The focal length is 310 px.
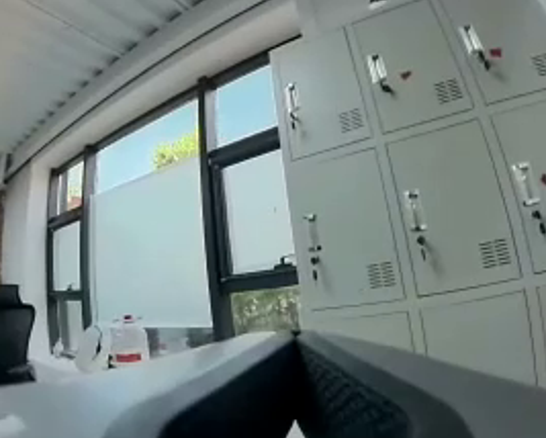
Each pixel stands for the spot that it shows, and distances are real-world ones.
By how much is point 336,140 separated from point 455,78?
14.80 inches

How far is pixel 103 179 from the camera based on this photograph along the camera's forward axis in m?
2.841

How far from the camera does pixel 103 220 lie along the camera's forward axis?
8.871ft

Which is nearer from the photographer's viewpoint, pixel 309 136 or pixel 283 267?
pixel 309 136

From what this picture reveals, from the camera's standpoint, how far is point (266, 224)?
5.973 ft

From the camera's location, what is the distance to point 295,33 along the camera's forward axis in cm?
181.0

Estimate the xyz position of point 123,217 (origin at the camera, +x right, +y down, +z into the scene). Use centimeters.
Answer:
(-127.9, 1.0, 253.4)

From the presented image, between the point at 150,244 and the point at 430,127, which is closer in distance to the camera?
the point at 430,127

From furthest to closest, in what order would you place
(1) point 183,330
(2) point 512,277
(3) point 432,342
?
(1) point 183,330, (3) point 432,342, (2) point 512,277

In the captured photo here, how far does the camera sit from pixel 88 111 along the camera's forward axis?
2.525m

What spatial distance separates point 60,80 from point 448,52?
118.00 inches

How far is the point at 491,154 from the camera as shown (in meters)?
0.640

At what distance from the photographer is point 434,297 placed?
0.686 meters

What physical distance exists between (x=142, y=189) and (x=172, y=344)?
123.1 centimetres

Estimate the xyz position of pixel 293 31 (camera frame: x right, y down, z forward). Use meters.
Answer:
(0.120, -1.223, 1.787)

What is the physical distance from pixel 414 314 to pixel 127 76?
248.3 cm

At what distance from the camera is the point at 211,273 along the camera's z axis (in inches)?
74.78

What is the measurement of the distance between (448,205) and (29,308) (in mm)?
2510

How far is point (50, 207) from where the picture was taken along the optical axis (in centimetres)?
327.0

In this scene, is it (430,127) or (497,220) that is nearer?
(497,220)

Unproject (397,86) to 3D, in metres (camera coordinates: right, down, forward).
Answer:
(0.350, -0.367, 0.769)

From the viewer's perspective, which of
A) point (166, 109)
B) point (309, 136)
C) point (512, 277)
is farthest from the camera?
point (166, 109)

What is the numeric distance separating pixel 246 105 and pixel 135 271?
1.548 meters
